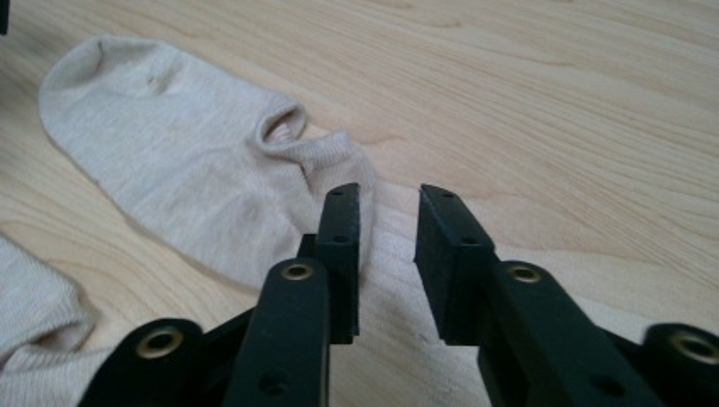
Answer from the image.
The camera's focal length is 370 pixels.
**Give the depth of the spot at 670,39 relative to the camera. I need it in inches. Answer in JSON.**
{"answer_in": 8.1}

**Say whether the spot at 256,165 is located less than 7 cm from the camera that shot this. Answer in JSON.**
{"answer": false}

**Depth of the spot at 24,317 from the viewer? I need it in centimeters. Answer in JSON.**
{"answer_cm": 12.0}

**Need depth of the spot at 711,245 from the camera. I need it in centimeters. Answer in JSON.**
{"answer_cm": 13.8}

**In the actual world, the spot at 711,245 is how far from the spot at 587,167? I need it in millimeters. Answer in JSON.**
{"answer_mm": 50}

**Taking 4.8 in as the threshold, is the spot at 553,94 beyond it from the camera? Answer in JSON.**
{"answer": true}

